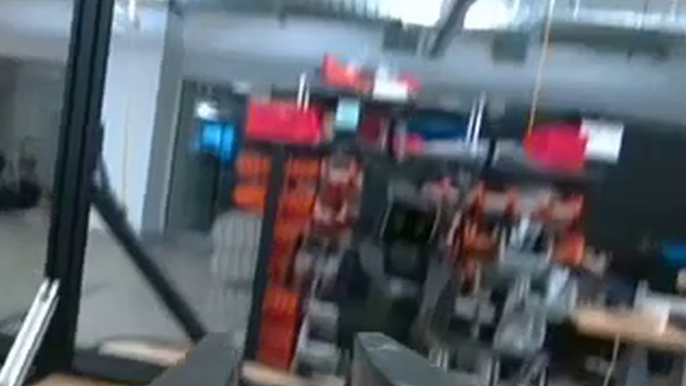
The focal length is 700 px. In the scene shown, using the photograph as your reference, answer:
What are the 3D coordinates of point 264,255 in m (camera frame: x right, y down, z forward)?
(-0.334, 0.261, 2.869)

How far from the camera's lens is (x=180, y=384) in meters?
0.081

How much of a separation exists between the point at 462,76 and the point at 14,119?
299.9cm

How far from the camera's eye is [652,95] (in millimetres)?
4722

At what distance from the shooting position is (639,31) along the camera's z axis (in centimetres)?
473.9

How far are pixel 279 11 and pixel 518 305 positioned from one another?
2.932 meters

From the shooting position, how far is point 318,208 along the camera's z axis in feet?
9.202

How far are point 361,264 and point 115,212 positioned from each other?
0.319 meters

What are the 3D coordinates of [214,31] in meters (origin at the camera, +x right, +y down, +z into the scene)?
(-0.869, -1.075, 4.649)

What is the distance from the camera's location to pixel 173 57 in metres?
4.621

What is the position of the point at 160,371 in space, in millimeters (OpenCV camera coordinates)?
(-216, 212, 793)

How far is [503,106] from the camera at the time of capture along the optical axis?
4696 millimetres

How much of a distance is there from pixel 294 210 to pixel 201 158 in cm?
192.2

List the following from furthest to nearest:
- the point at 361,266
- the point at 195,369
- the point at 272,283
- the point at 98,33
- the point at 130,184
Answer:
the point at 130,184, the point at 272,283, the point at 98,33, the point at 361,266, the point at 195,369

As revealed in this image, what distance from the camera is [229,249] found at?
3.080m

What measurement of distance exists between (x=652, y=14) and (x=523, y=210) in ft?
9.454

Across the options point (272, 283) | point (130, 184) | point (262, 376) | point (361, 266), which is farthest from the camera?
point (130, 184)

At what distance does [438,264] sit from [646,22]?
463.0 centimetres

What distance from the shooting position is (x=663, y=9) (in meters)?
4.716

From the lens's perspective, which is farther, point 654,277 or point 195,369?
point 654,277

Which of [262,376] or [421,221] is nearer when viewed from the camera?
[421,221]

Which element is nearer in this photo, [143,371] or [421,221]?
[421,221]

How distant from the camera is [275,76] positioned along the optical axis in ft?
15.289
